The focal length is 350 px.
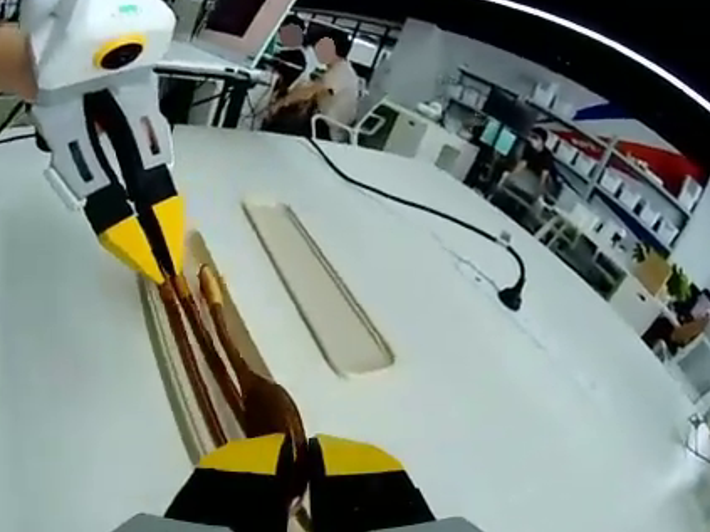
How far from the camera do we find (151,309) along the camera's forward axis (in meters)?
0.203

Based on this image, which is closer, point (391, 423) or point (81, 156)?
point (81, 156)

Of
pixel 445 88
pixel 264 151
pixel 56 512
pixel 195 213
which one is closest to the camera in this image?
pixel 56 512

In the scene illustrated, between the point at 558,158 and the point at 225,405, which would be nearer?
the point at 225,405

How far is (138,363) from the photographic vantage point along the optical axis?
169mm

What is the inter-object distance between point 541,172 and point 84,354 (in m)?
4.786

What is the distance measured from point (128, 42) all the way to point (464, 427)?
316mm

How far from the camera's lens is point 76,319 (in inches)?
6.55

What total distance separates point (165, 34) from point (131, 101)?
0.059 meters

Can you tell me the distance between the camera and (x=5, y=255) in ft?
0.542

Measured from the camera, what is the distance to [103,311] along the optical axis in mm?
182

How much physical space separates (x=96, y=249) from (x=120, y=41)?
173mm

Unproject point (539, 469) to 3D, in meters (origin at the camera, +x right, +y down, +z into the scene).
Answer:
(0.160, 0.163, 0.229)

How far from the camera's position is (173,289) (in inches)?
7.86

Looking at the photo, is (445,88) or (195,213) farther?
(445,88)

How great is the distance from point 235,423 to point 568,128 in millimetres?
5203

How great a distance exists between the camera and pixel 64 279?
183 millimetres

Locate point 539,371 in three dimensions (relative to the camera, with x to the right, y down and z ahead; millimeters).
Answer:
(213, 116, 349)

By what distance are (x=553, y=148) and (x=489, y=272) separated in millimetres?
4627

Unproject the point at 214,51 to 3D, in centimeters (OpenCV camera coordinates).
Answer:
(-27.1, -44.7, 58.7)

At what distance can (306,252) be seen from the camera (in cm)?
34.5

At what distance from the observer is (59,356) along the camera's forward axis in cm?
14.2

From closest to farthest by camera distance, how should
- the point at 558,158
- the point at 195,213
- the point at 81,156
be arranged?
the point at 81,156 → the point at 195,213 → the point at 558,158
